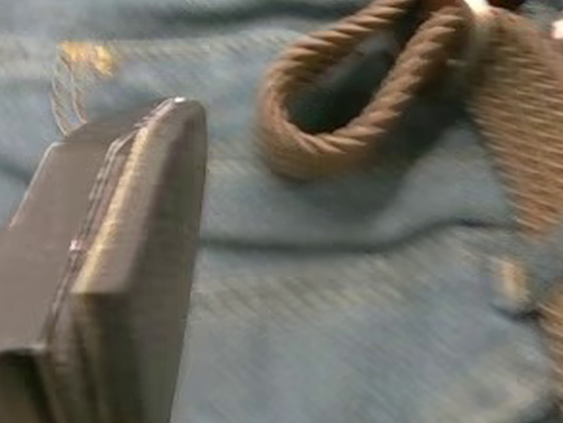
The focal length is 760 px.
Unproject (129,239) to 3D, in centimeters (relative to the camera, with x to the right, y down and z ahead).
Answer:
(-1.3, 0.2, 6.8)

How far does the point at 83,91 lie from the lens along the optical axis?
225mm

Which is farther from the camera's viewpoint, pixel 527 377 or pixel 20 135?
pixel 20 135

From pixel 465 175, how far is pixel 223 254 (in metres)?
0.065

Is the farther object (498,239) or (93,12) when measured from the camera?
(93,12)

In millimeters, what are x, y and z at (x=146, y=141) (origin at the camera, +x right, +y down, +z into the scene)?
(-14, -7, 80)

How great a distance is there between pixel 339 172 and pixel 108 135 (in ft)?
0.394

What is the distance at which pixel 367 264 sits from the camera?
19.0 cm

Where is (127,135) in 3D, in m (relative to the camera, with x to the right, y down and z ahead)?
(-0.016, -0.008, 0.081)

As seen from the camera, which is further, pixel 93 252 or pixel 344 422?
pixel 344 422

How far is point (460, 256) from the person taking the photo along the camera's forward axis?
0.604ft

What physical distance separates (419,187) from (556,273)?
4.1 centimetres

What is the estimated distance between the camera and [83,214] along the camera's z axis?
0.070 meters

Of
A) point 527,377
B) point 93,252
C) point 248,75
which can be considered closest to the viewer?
point 93,252

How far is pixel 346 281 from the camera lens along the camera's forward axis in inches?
7.42

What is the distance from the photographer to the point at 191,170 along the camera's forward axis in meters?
0.097

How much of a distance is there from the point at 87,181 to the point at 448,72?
140mm

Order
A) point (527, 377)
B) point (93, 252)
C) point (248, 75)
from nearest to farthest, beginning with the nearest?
point (93, 252) → point (527, 377) → point (248, 75)

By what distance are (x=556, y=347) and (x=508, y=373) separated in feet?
0.039

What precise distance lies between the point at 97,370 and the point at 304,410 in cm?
11.6

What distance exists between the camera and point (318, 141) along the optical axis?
0.608 ft

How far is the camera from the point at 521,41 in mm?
180

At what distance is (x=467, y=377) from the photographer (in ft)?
0.556
